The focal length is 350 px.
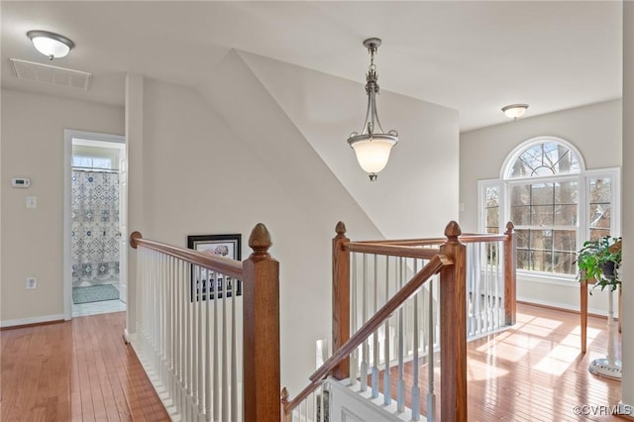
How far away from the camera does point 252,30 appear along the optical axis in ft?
8.96

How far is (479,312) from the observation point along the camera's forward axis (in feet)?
11.8

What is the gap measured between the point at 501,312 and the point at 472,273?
2.44 ft

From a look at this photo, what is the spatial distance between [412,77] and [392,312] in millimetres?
2703

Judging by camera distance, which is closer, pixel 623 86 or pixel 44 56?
pixel 623 86

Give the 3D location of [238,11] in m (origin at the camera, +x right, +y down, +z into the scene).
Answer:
(-0.55, -1.40, 2.49)

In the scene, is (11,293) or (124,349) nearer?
(124,349)

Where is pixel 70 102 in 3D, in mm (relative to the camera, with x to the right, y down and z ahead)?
(-2809, -1238, 4043)

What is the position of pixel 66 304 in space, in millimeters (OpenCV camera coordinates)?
(-2811, 1052, 3982)

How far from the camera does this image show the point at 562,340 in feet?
11.5

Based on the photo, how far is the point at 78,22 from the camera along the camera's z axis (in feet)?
8.52

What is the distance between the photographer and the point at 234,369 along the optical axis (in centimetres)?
128

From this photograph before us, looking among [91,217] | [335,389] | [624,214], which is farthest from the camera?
[91,217]

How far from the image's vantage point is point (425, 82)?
3.77 meters

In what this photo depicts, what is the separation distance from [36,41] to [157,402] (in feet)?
9.15

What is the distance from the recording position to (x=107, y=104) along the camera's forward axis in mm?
4246

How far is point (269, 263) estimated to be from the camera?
3.64 feet

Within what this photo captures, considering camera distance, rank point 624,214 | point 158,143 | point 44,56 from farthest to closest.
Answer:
point 158,143
point 44,56
point 624,214

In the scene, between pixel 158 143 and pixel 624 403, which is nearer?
pixel 624 403

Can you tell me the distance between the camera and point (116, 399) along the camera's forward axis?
2.25 metres

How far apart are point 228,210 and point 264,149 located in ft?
2.76

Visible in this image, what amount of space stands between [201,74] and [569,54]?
3.40 metres

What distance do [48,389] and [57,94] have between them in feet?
10.2
